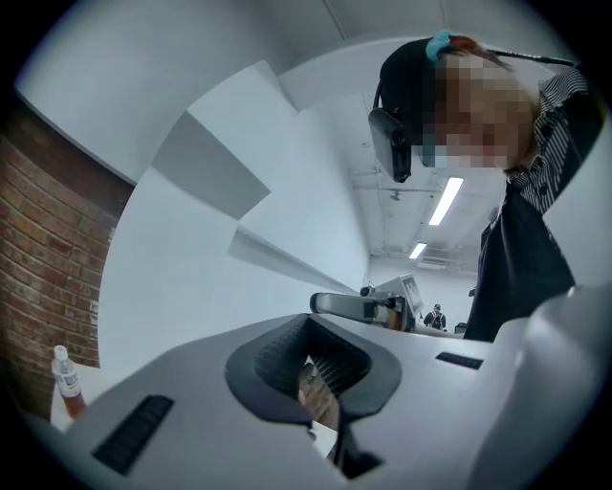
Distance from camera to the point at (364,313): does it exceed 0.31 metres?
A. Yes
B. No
B. No

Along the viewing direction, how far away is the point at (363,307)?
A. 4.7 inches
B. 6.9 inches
B. 6.9 inches

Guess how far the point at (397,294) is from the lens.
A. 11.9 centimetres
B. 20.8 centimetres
B. 20.8 centimetres

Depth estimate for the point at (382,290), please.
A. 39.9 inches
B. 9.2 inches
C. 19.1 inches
B. 9.2 inches

